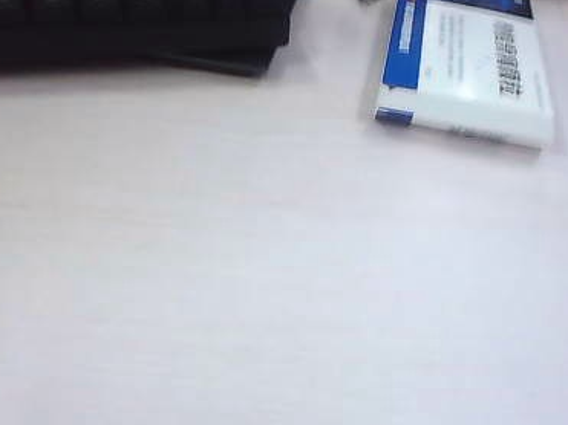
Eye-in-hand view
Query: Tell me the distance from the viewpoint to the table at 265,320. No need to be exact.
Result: 271mm
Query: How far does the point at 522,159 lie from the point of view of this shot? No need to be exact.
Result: 378mm
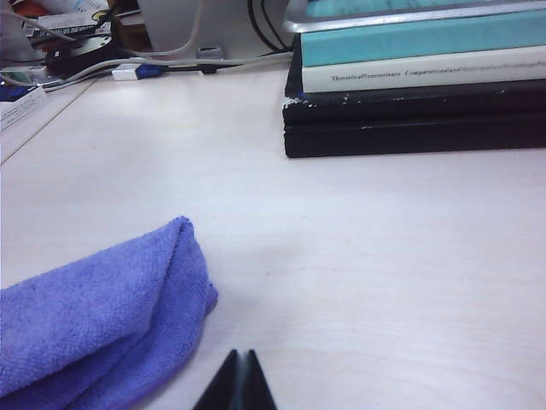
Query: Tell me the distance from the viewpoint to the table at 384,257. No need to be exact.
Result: 258mm
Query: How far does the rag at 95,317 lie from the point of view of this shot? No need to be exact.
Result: 184mm
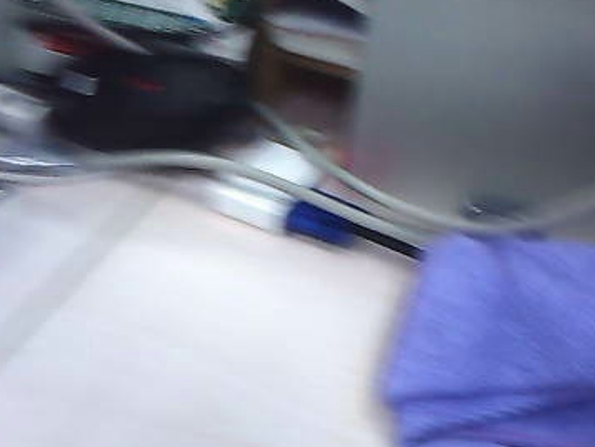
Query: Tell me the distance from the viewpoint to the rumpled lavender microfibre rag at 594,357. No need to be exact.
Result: 287mm
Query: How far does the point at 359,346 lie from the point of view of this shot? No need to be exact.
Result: 340mm
